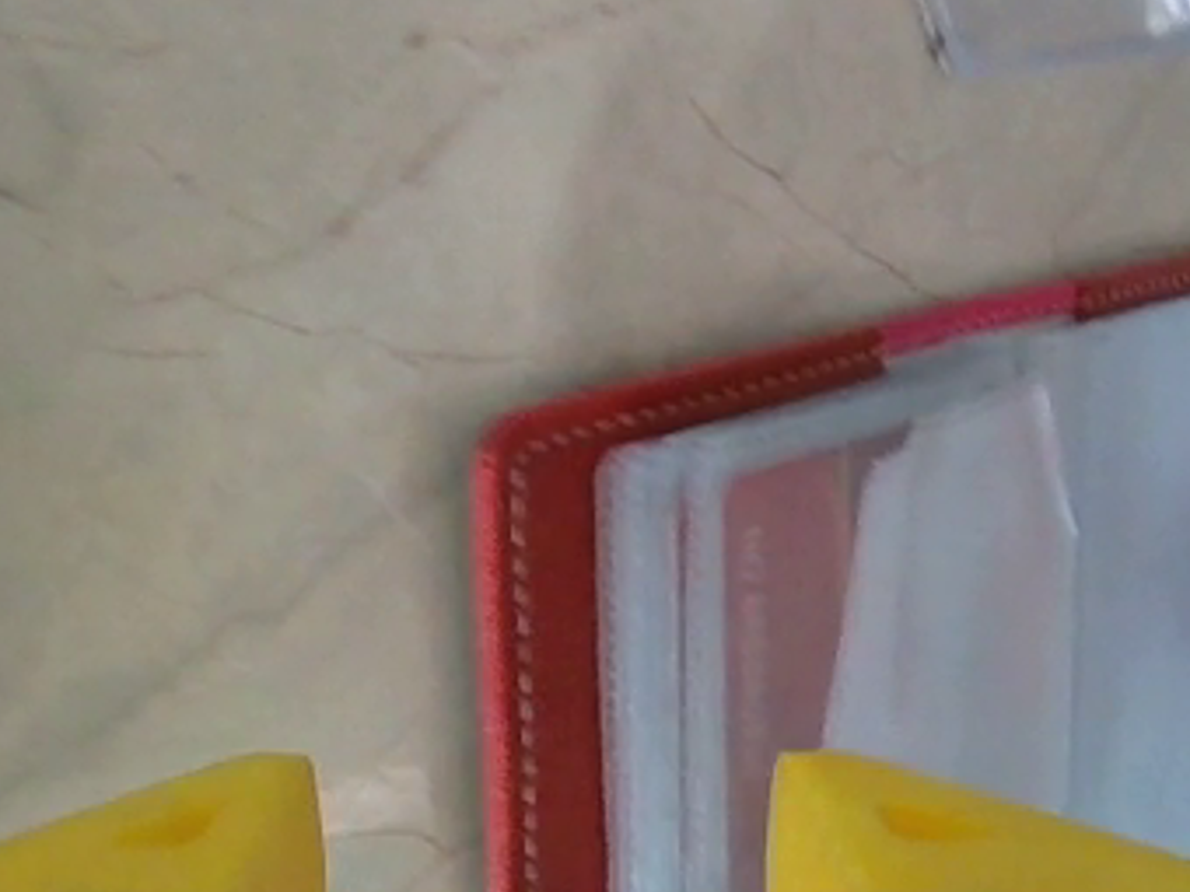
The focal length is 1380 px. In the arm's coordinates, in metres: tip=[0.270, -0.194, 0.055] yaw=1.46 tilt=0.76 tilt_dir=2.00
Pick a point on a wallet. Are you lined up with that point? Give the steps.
Wallet: at (978, 543)
Where the gripper would land if lowered vertically: (269, 669)
Gap right in the picture ~ 0.100 m
Gap up in the picture ~ -0.005 m (as if seen from straight overhead; perspective puts the point's pixel above the landing spot)
Picture right, in the arm's axes = (cos(yaw), sin(yaw)) = (cos(1.46), sin(1.46)) = (0.111, 0.994)
Picture up, in the arm's axes = (-sin(yaw), cos(yaw)) = (-0.994, 0.111)
Move = gap right * picture right + gap up * picture up = 0.100 * (0.111, 0.994) + (-0.005) * (-0.994, 0.111) = (0.016, 0.099) m
New position = tip + move = (0.270, -0.194) + (0.016, 0.099) = (0.286, -0.095) m
Length of the move = sqrt(0.016**2 + 0.099**2) = 0.100 m
Lined up (within 0.02 m)? 0.100 >= 0.02, so no
